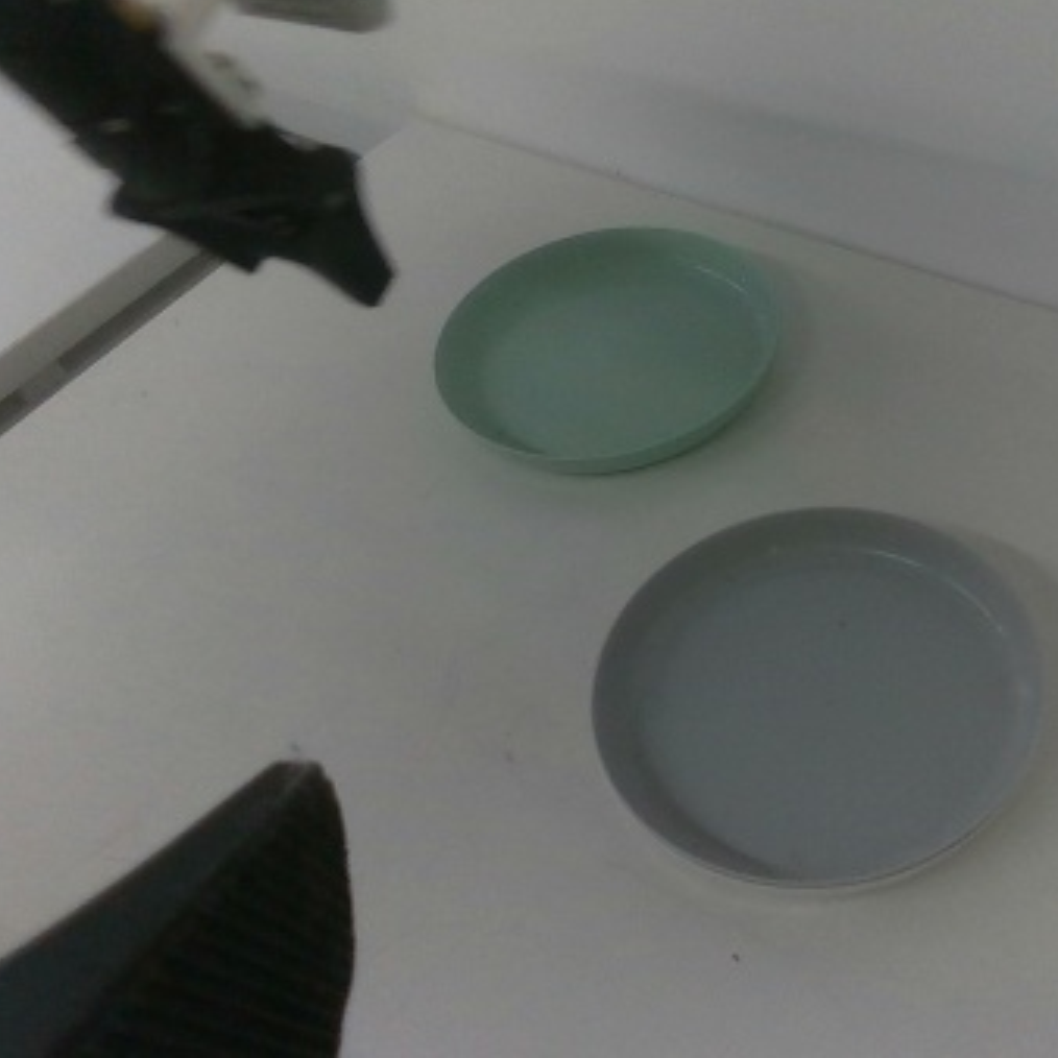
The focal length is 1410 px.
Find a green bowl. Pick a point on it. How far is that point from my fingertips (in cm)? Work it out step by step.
Where the fingertips would meet: at (767, 883), depth ≈ 11.9 cm
Green bowl: at (608, 349), depth ≈ 76.4 cm
Forward = object depth − fingertip depth = 76.4 − 11.9 = 64.5 cm
Right of the fingertips ≈ -4.6 cm
Down from the fingertips ≈ -11.5 cm
Total distance = √(forward² + right² + down²) = √(64.5² + (-4.6)² + (-11.5)²) = 65.7 cm
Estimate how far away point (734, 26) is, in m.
0.74
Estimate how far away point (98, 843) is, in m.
0.58
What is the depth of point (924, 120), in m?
0.71
